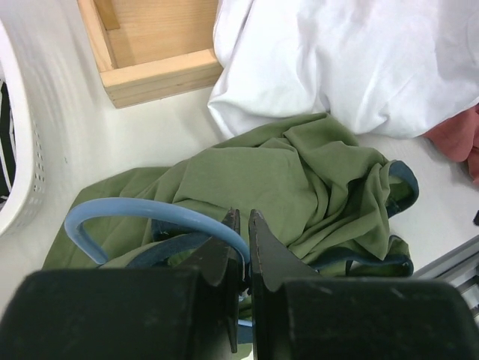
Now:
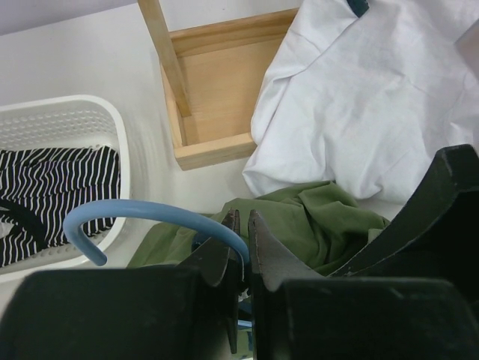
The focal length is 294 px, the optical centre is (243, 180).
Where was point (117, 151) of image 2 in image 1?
[3, 80]
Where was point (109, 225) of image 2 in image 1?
[7, 193]
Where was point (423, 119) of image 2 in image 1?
[437, 27]
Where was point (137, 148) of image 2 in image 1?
[39, 77]
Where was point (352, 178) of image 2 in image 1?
[351, 107]
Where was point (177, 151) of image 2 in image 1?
[105, 76]
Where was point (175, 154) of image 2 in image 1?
[103, 82]
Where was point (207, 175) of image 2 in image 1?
[153, 114]
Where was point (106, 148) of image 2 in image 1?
out of view
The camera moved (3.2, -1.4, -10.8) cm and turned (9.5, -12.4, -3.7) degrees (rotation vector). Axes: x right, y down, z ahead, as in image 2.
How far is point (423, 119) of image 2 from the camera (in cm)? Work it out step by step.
Same point in image 1: (437, 27)
Lens distortion: small
Corrected for the turn = (437, 27) rotated by (-9.5, 12.4, 3.7) degrees = (535, 78)
Shift in x = 535 − 423 = 112 px
Pixels from centre = 535 − 243 = 292 px
Depth = (focal length × move right − pixels from centre × move ahead) / shift = (294 × 3.2 − 292 × (-10.8)) / 112 = (940.8 − (-3153.6)) / 112 = 4094.4 / 112 = 36.6 cm
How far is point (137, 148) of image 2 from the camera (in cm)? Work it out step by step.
Same point in image 1: (39, 77)
Lens distortion: small
Corrected for the turn = (39, 77) rotated by (-9.5, 12.4, 3.7) degrees = (133, 128)
Shift in y = 128 − 148 = -20 px
Pixels from centre = 128 − 180 = -52 px
Depth = (focal length × move down − pixels from centre × move ahead) / shift = (294 × (-1.4) − (-52) × (-10.8)) / (-20) = (-411.6 − 561.6) / (-20) = -973.2 / (-20) = 48.7 cm
